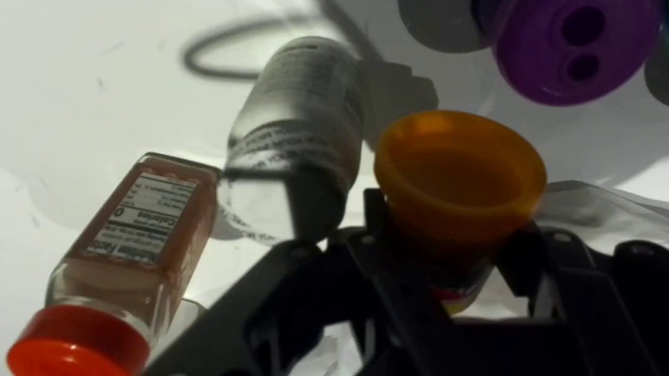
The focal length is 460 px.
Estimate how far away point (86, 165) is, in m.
0.24
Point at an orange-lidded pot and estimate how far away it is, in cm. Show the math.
Pixel: (460, 167)
Opposite edges: (377, 146), (506, 238)
Apparent size = sqrt((506 - 377)^2 + (238 - 146)^2) = 158 px
True size ≈ 4.7 cm
Distance from the camera = focal length * true size / apparent size = 460 * 4.7 / 158 = 13.7 cm
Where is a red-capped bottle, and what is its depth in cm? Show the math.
Pixel: (128, 239)
Opposite edges: (71, 247), (178, 307)
Apparent size = sqrt((178 - 71)^2 + (307 - 247)^2) = 123 px
True size ≈ 4.9 cm
Distance from the camera = focal length * true size / apparent size = 460 * 4.9 / 123 = 18.3 cm
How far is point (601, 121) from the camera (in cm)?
21.0
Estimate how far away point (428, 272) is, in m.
0.14
